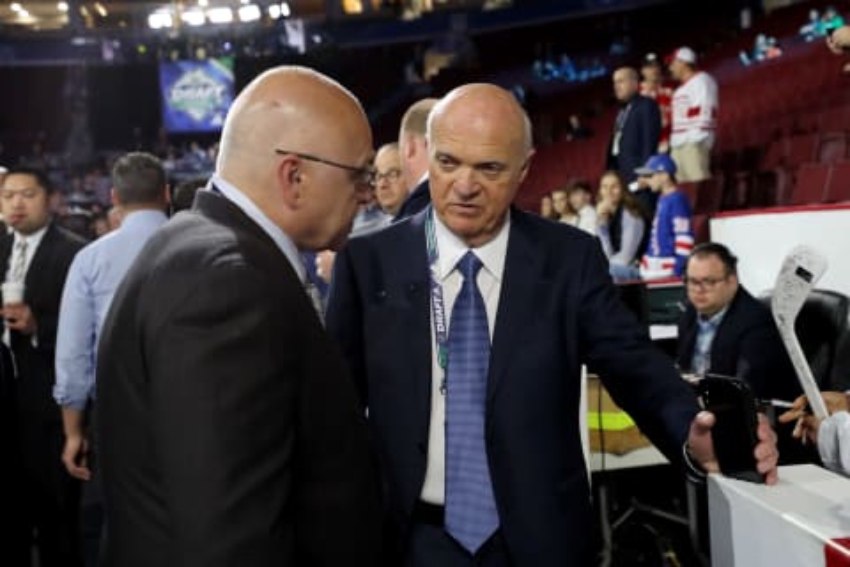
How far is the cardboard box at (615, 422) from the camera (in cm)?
288.3
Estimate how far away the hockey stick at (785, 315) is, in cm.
133.9
